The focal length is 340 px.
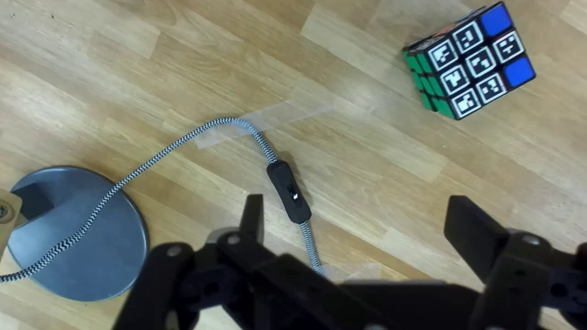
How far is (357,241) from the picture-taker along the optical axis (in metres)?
0.317

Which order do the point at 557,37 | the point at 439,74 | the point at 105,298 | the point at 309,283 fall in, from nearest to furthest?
the point at 309,283, the point at 439,74, the point at 557,37, the point at 105,298

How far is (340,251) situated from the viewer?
32.1cm

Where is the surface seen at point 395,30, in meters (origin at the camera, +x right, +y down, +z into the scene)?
(0.080, -0.107, 0.263)

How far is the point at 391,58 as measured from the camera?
269 mm

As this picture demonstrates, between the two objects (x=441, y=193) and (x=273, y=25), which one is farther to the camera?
(x=441, y=193)

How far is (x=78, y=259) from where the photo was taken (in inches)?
12.85

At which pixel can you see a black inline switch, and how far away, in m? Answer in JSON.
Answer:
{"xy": [289, 191], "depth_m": 0.289}

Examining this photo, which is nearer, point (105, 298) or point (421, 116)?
point (421, 116)

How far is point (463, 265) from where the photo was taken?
1.041 ft

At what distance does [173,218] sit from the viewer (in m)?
0.319

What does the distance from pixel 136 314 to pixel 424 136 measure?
0.260 m

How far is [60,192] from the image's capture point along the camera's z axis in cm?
30.5

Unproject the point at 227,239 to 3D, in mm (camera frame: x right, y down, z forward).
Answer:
(-22, 25, 114)

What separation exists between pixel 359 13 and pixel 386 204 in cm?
16.3

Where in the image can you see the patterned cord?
(161, 156)

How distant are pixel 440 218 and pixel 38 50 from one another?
37.8 cm

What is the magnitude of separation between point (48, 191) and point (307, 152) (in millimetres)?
237

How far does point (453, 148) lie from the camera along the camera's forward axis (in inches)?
11.29
